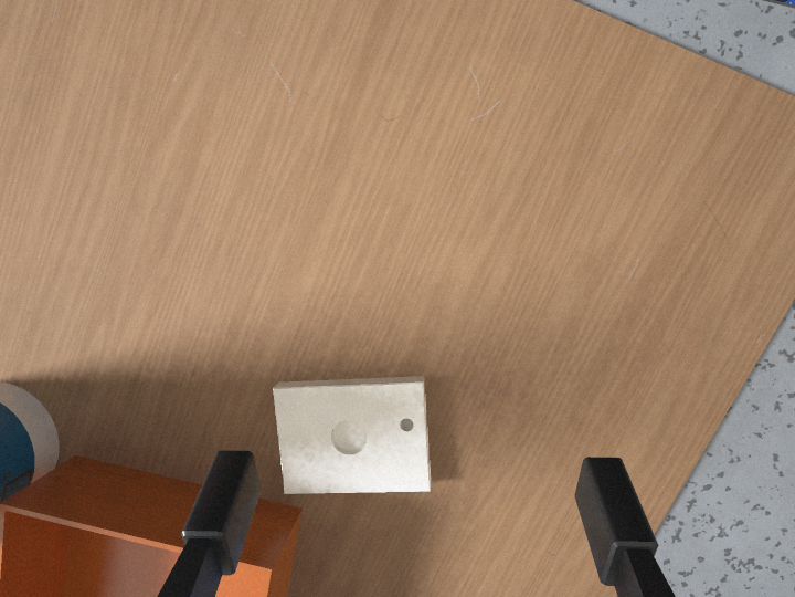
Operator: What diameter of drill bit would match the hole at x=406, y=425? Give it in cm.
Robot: 0.6 centimetres
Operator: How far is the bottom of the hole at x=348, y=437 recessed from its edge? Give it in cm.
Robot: 0.4 centimetres
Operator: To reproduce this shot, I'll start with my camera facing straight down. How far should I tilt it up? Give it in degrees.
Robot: 10°
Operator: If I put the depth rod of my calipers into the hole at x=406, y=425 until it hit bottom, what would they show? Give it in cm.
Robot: 0.5 centimetres
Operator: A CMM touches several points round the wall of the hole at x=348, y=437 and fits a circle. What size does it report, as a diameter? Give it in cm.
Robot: 1.6 centimetres
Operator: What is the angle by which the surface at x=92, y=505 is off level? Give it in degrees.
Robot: 90°
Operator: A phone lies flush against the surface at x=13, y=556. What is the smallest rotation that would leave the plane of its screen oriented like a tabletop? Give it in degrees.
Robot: 90°
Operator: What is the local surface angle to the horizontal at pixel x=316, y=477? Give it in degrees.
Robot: 0°
